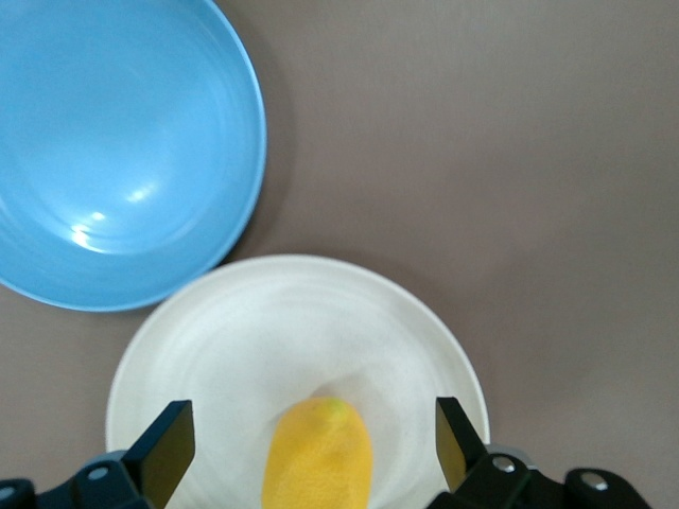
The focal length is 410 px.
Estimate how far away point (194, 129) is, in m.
0.234
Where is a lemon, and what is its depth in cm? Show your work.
Pixel: (319, 460)
Edge pixels: (268, 452), (371, 452)
Apparent size = 371 - 268 = 103 px
Physical size ≈ 5.5 cm
Distance = focal length * physical size / apparent size = 410 * 5.5 / 103 = 21.9 cm
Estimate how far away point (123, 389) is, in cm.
22.2
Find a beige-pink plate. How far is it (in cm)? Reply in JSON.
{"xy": [265, 318], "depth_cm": 24.0}
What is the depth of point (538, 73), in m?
0.236
